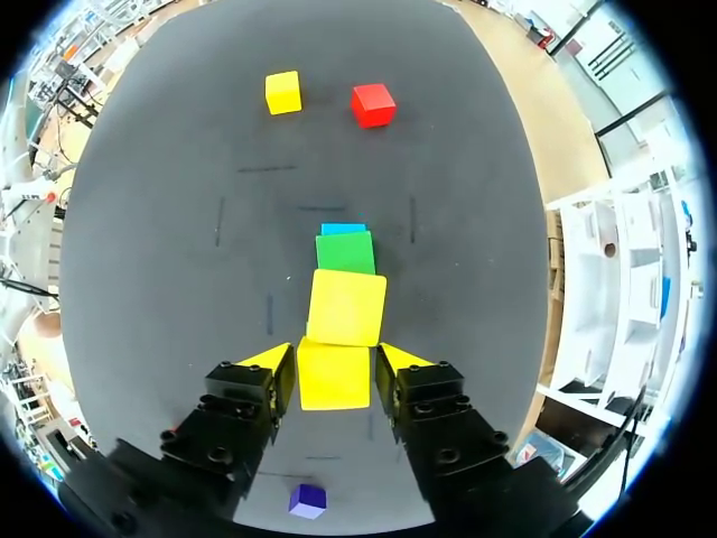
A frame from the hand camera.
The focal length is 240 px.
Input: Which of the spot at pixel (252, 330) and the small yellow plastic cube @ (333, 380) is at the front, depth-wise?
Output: small yellow plastic cube @ (333, 380)
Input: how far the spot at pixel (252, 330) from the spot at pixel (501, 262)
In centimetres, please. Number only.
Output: 23.4
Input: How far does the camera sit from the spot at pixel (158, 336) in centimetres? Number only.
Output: 16.8
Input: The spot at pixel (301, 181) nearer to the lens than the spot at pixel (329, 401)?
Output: Nope.
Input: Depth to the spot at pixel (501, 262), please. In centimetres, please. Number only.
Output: 19.4
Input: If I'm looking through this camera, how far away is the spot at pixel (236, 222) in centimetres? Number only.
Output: 18.2
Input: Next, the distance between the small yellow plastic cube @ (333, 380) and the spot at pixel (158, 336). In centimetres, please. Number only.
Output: 19.1
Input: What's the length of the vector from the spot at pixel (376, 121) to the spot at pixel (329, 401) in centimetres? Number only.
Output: 21.6
